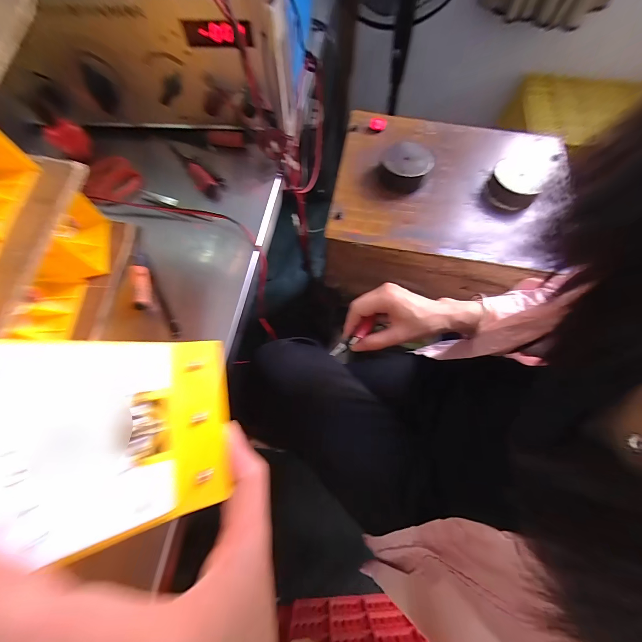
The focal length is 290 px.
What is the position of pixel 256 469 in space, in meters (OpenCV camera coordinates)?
(-0.034, 0.079, 0.154)

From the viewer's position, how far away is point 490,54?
3.215 ft

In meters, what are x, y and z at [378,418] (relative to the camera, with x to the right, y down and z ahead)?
(0.086, 0.145, 0.431)

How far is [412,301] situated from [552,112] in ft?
4.039

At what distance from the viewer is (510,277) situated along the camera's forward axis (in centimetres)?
50.9

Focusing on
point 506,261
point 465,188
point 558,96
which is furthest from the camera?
point 558,96

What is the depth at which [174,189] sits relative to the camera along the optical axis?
41.1cm

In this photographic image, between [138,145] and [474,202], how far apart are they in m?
0.574

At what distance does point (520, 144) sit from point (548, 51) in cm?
73.2

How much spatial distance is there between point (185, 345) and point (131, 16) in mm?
415

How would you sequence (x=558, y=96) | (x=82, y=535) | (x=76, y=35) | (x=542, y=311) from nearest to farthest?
(x=82, y=535) → (x=542, y=311) → (x=76, y=35) → (x=558, y=96)

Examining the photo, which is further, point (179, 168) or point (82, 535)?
point (179, 168)

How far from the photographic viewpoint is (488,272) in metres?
0.507

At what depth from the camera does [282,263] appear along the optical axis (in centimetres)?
113.7

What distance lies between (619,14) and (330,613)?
6.228ft

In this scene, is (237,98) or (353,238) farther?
(353,238)

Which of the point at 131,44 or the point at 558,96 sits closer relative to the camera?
the point at 131,44

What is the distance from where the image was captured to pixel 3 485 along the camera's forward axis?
0.311 ft

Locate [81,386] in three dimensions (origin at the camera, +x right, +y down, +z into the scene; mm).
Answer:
(-98, 27, 119)

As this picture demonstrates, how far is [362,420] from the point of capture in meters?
0.430

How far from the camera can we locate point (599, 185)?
103.2 centimetres

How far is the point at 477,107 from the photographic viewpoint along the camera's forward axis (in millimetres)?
1123

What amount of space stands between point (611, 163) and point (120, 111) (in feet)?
4.833
